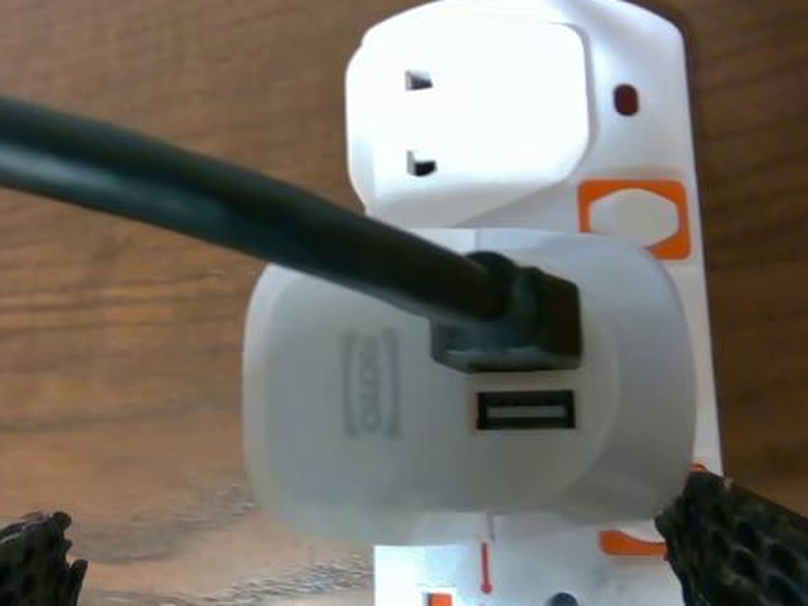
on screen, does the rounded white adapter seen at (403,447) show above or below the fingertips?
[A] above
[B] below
[A]
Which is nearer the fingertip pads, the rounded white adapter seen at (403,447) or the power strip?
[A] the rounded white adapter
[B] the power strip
[A]
